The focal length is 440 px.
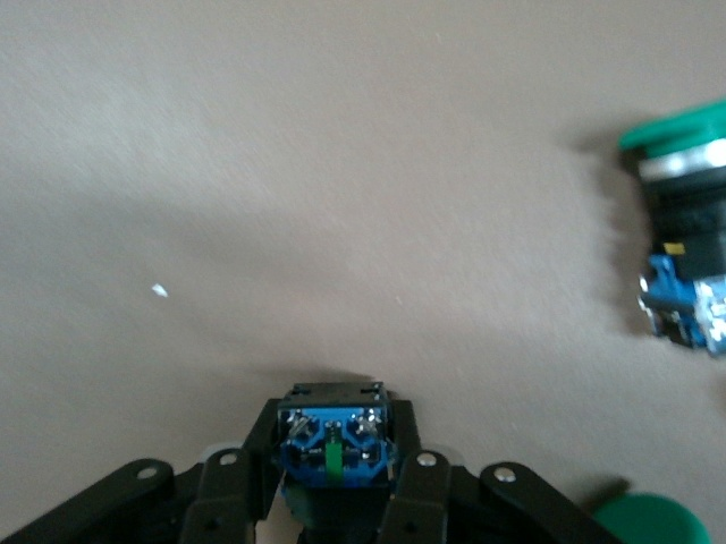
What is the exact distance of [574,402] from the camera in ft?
0.54

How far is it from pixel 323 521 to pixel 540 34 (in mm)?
182

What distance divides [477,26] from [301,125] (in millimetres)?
73

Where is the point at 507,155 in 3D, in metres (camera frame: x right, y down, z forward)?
(0.052, -0.044, 0.160)

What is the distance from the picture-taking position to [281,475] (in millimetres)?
140

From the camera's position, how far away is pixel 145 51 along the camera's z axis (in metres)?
0.16

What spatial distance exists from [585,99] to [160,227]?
16.2 centimetres

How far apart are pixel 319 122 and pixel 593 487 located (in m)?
0.17

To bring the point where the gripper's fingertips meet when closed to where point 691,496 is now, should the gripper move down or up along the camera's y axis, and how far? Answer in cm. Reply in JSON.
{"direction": "down", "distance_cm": 2.1}

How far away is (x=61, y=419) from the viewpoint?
160 millimetres

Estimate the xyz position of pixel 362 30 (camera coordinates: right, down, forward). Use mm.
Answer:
(-1, -89, 158)

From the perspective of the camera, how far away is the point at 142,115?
0.16 metres

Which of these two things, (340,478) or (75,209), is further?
(75,209)

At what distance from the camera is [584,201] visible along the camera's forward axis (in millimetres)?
161

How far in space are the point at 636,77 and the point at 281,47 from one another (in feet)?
0.43

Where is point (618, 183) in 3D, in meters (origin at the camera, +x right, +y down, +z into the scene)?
(0.093, -0.035, 0.161)

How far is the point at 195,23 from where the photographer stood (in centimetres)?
15.7

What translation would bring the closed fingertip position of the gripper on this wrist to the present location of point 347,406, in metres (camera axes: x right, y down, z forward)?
(0.004, -0.022, -0.028)

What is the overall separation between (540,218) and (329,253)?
0.08m

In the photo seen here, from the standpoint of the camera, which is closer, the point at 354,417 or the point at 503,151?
the point at 354,417

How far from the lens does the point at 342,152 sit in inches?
6.26

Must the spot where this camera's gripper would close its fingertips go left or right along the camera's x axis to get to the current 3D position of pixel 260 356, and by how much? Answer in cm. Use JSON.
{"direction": "left", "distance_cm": 2.8}

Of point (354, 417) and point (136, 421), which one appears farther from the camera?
point (136, 421)

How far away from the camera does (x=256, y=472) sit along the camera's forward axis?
12.3 cm

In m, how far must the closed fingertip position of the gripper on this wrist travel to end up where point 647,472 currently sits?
0.12
